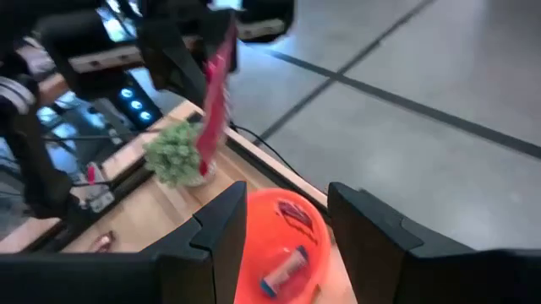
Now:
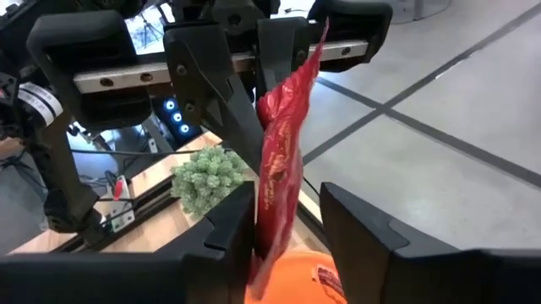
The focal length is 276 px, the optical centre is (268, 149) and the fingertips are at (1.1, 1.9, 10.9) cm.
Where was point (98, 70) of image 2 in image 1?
[88, 55]
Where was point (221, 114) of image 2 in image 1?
[181, 79]
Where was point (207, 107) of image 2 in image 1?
[170, 76]
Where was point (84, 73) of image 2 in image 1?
[78, 59]
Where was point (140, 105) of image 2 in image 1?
[119, 80]
